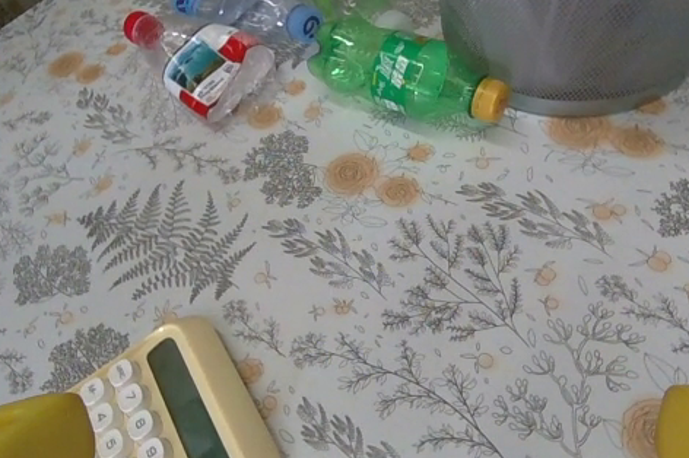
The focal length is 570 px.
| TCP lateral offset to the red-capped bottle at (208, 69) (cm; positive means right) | -13.3 |
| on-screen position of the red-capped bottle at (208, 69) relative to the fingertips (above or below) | above |
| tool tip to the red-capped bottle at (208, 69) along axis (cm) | 41.5 |
